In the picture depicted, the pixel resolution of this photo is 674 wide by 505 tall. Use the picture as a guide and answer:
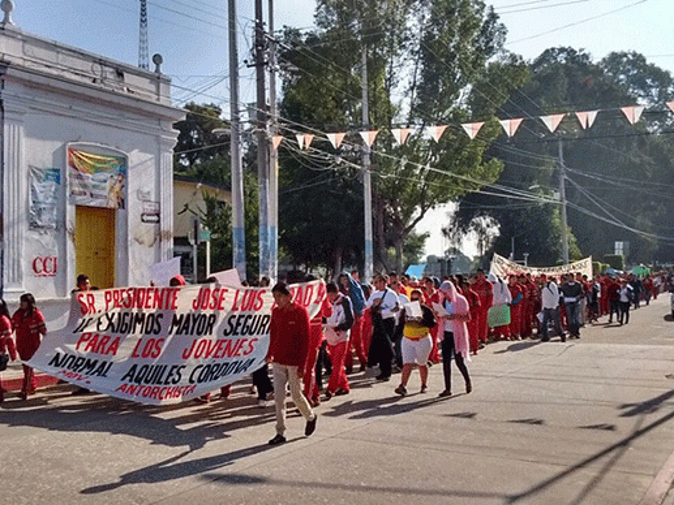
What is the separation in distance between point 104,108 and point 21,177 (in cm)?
276

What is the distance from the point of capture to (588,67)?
2734 inches

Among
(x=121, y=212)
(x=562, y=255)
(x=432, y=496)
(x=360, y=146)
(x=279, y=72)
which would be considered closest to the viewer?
(x=432, y=496)

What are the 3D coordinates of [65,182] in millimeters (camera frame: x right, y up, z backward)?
(-5748, 1479, -16506)

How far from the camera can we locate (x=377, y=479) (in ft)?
22.0

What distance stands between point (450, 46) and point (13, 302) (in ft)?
82.6

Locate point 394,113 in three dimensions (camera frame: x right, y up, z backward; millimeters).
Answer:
(2548, 6163, -34269)

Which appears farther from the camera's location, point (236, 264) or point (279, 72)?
point (279, 72)

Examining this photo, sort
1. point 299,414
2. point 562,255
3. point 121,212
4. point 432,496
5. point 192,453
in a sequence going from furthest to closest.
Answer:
point 562,255 → point 121,212 → point 299,414 → point 192,453 → point 432,496

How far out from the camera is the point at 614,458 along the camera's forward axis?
299 inches

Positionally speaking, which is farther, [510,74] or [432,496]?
[510,74]

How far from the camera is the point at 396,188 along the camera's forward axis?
34330 millimetres

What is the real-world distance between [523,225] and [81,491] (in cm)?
5156

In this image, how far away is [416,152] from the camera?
33.9 metres

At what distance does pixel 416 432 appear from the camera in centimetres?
866

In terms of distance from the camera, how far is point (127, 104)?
17.8 meters

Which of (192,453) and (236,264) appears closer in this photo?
(192,453)

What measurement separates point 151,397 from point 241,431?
5.94ft

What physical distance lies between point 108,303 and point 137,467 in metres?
4.74

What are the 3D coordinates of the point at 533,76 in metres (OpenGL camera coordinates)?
(16.24, 14.57, -63.45)

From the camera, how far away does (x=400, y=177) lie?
33.7 metres

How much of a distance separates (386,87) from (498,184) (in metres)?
24.4

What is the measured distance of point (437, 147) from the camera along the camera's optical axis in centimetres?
3436
